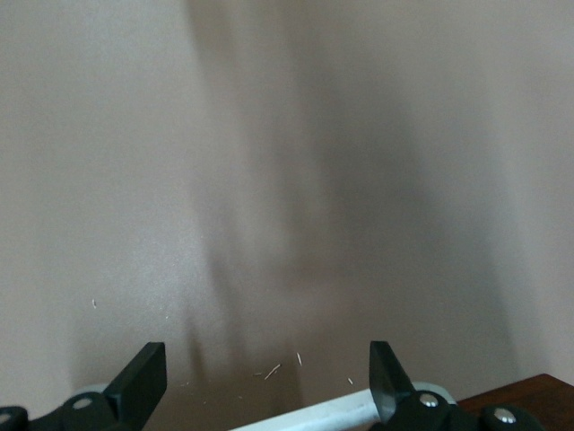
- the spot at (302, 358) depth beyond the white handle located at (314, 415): 14cm
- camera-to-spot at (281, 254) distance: 29cm
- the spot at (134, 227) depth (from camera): 27cm
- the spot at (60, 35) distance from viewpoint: 27cm
